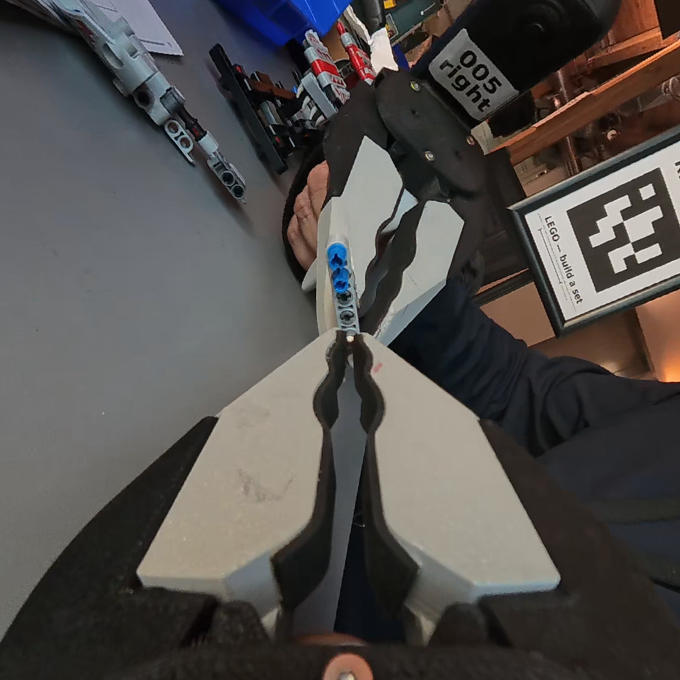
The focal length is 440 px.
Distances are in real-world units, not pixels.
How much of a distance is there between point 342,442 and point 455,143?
172 millimetres

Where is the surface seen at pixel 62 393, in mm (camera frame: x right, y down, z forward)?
(-75, 16, 121)

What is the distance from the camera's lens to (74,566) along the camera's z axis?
0.211 ft

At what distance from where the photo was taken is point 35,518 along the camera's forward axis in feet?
0.329

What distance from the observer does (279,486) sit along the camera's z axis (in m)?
0.077

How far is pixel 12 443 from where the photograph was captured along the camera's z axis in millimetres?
104

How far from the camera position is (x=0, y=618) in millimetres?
86

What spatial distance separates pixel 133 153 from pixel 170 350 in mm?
95

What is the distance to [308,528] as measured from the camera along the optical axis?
0.069 meters

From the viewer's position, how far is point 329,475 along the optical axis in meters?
0.085

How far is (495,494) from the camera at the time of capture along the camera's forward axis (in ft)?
0.246

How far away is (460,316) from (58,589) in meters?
0.349

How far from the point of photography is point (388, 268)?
0.211 metres

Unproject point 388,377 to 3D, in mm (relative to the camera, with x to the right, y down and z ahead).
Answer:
(12, 10, 108)

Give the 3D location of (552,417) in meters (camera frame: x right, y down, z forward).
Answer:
(0.191, 0.072, 0.379)
